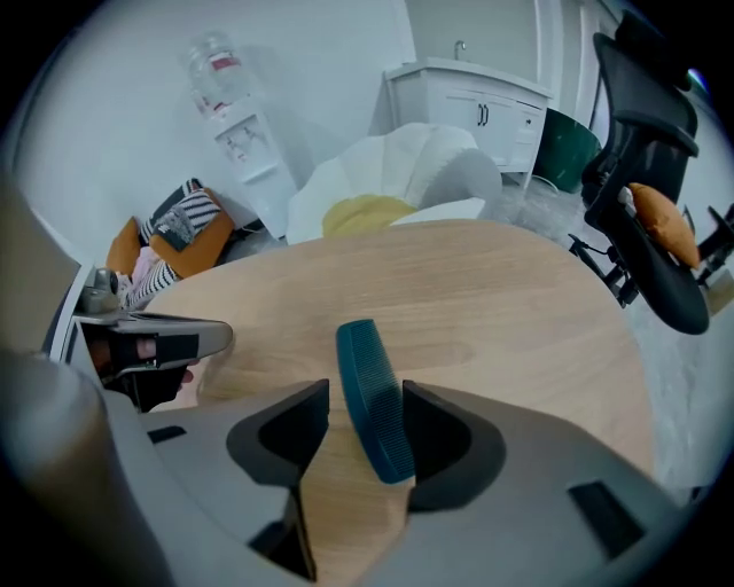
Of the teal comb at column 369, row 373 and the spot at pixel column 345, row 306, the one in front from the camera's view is the teal comb at column 369, row 373.
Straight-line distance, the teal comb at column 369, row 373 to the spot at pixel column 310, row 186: 93.1 cm.
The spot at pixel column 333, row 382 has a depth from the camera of 12.0 cm.
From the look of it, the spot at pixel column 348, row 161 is 73.4 cm from the camera.
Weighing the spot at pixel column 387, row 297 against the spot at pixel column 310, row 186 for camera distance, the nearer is the spot at pixel column 387, row 297.
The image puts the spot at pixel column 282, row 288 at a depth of 18.0 cm.
